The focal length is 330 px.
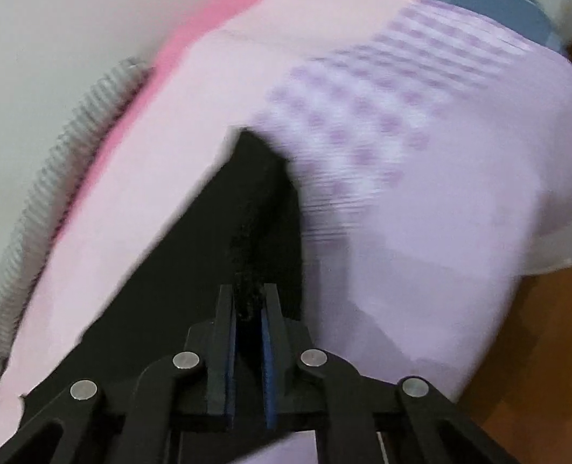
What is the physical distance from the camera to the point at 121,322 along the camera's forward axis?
0.26 metres

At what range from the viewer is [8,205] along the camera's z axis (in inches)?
20.99

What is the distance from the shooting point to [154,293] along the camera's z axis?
9.61 inches

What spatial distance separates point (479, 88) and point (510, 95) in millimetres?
22

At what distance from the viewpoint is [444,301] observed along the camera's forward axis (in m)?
0.14

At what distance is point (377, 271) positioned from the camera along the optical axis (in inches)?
6.36

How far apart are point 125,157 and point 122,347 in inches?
10.66

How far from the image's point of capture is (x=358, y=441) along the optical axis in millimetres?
55

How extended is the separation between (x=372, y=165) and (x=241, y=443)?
17.4 centimetres

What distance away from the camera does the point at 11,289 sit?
473mm

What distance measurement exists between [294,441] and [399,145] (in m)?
0.17

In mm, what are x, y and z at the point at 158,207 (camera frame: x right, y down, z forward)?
(-125, -24, 310)

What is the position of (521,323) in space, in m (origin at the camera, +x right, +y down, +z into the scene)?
(0.108, 0.043, 0.119)

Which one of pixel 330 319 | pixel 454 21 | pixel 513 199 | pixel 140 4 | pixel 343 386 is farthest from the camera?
pixel 140 4

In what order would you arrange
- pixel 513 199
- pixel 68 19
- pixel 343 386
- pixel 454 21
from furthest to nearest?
pixel 68 19, pixel 454 21, pixel 513 199, pixel 343 386

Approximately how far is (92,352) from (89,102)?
409mm

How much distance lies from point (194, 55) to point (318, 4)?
182 millimetres

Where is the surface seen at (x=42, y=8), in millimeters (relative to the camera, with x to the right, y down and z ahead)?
(-429, -405, 380)

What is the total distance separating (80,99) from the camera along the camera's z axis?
52.1cm

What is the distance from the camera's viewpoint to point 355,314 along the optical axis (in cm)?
16.0

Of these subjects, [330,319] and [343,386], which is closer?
[343,386]

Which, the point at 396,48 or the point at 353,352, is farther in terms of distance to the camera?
the point at 396,48

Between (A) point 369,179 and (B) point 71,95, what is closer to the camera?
(A) point 369,179
